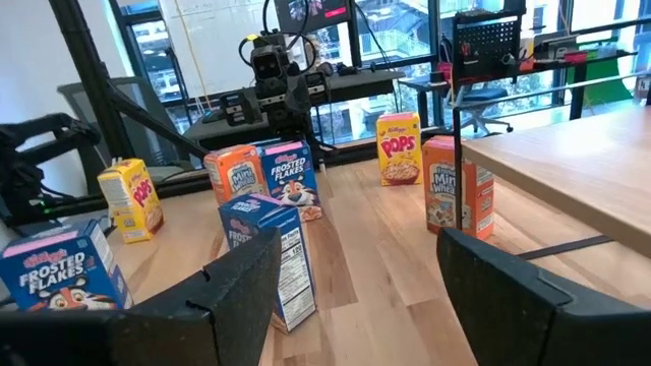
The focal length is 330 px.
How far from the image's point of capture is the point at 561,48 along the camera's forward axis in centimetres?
253.6

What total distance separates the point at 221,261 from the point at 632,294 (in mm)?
380

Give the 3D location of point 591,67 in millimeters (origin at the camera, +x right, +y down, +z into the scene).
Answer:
(2100, -942, 2645)

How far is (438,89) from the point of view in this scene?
7.713 ft

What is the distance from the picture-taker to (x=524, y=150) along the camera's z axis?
0.866ft

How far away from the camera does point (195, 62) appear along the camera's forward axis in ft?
10.083

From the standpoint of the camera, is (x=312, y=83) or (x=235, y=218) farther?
(x=312, y=83)

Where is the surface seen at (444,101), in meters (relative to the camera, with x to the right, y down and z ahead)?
(1.149, -0.849, 3.383)

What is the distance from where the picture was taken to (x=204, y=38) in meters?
2.998

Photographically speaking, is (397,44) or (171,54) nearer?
(171,54)

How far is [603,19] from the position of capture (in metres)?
3.716

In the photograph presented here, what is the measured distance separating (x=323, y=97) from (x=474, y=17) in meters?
2.025

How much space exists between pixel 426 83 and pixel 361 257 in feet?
7.735

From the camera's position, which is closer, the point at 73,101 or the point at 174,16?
the point at 73,101

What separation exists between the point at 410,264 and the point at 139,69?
12.376ft

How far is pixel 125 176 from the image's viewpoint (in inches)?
20.39

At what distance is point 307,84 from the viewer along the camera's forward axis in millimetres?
569
